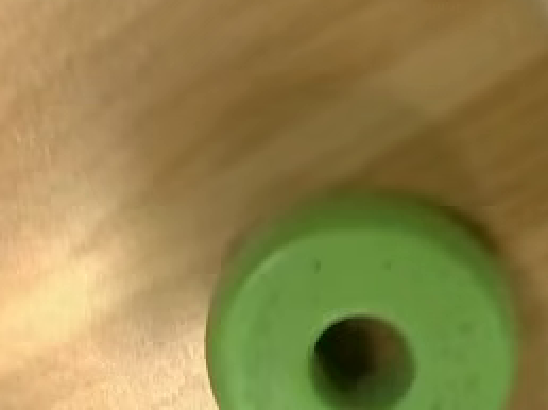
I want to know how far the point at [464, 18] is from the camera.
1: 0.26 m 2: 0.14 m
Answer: 2: 0.14 m
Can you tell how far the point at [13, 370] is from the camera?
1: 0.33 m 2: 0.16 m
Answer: 2: 0.16 m
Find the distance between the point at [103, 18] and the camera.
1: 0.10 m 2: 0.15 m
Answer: 2: 0.15 m
